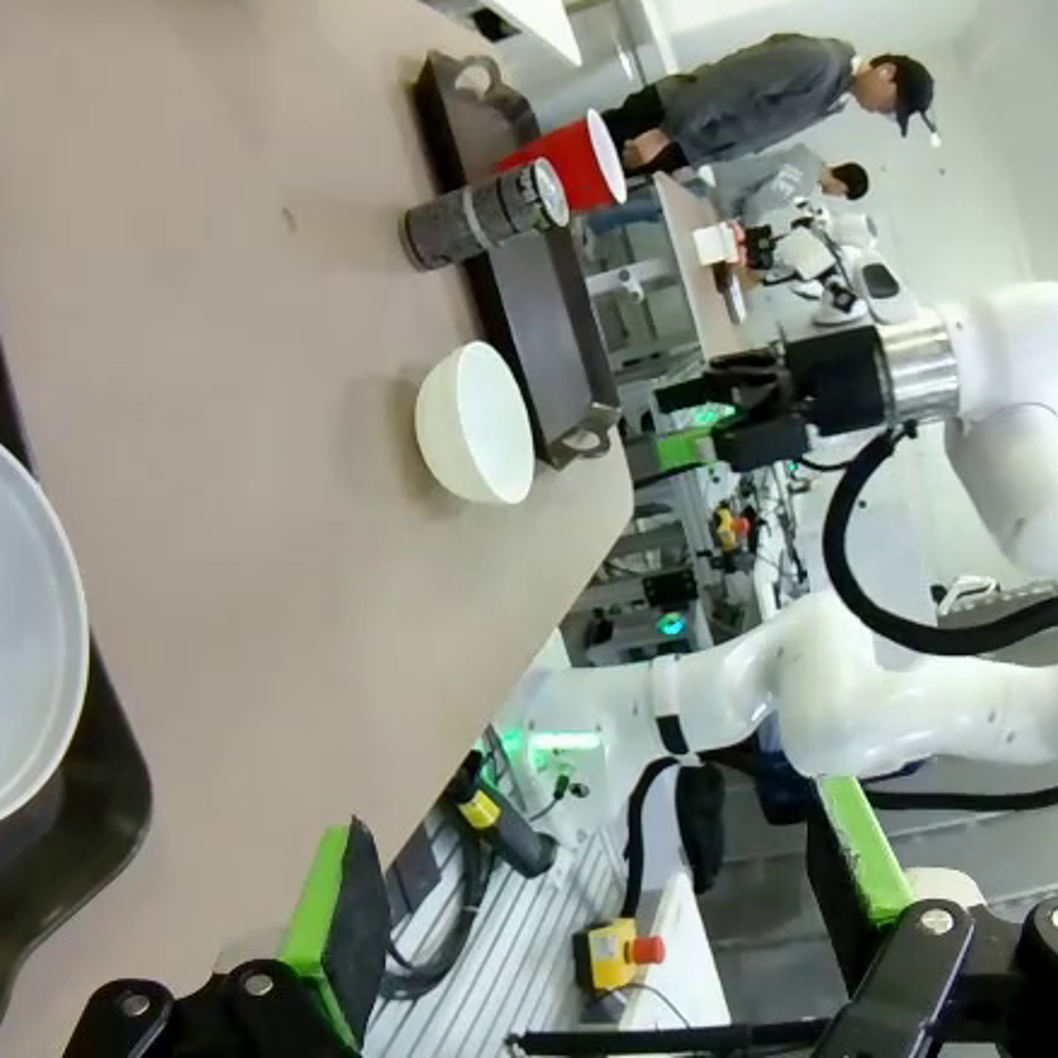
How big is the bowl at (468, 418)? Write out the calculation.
True span: about 10.2 cm
Edges: (452, 355), (494, 501)
Apparent span = sqrt((494 - 452)^2 + (501 - 355)^2) = 152 px
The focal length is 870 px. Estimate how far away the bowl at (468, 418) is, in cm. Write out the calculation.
Depth = focal length * true span / apparent span = 870 * 10.2 / 152 = 58.4 cm
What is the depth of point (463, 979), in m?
0.763
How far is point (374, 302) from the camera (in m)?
0.599
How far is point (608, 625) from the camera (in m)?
3.370
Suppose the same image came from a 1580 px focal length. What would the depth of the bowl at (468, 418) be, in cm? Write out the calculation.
Depth = focal length * true span / apparent span = 1580 * 10.2 / 152 = 106.0 cm
